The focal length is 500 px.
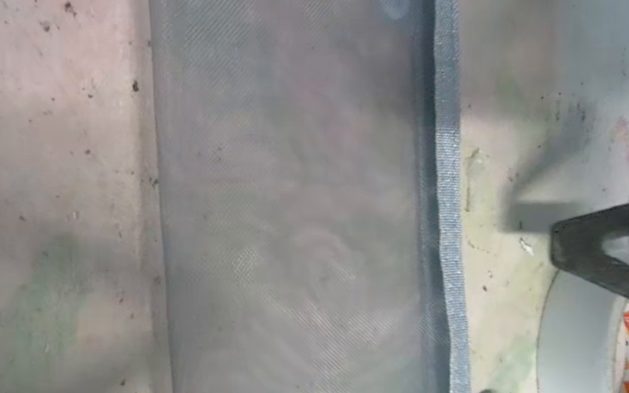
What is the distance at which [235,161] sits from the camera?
0.142 metres

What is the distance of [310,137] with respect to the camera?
0.161 meters

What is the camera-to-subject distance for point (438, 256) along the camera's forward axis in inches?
7.99

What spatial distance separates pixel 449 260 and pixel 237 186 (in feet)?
0.320

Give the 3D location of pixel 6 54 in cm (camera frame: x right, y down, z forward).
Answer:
(-6.8, -3.0, 10.0)

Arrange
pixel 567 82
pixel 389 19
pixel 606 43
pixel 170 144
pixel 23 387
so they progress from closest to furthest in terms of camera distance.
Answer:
pixel 23 387 → pixel 170 144 → pixel 389 19 → pixel 567 82 → pixel 606 43

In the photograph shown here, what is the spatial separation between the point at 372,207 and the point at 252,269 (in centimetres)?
5.2

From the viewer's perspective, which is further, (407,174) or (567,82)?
(567,82)

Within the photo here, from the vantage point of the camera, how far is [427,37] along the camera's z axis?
20.2 centimetres

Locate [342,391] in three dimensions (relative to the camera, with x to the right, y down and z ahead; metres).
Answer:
(0.007, 0.059, 0.168)

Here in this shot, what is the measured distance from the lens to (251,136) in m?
0.146

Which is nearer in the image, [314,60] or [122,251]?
[122,251]

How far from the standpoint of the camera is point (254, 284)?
14.5cm

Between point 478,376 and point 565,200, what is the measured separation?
93 millimetres

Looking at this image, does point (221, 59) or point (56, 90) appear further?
point (221, 59)

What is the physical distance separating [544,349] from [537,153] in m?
0.079

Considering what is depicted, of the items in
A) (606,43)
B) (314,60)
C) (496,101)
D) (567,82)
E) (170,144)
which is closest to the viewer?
(170,144)

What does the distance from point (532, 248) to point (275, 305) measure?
0.464ft

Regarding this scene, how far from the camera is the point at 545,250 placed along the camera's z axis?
258mm

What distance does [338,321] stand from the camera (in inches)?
6.59

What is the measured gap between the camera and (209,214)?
0.135 meters

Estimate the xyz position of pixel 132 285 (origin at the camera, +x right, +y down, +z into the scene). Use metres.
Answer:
(-0.046, 0.021, 0.119)

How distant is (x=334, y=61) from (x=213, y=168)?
0.056m
